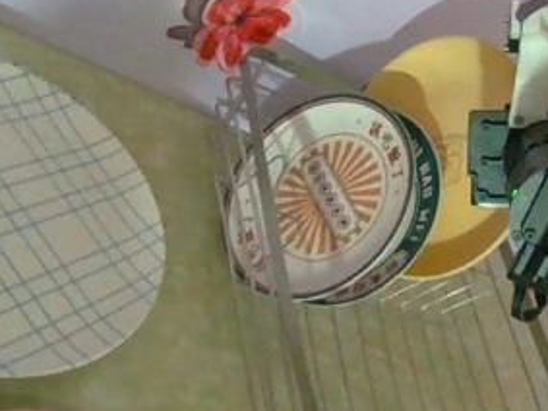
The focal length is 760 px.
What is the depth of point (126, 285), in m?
0.538
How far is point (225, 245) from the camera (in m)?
0.653
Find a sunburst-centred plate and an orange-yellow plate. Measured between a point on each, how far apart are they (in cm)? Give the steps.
Sunburst-centred plate: at (330, 194), depth ≈ 61.8 cm
Orange-yellow plate: at (444, 107), depth ≈ 63.0 cm
Difference across the image ≈ 11.9 cm
Depth difference = 63.0 - 61.8 = 1.2 cm
Distance = √(difference across the image² + depth difference²) = √(11.9² + 1.2²) = 12.0 cm
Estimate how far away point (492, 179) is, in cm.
48.9
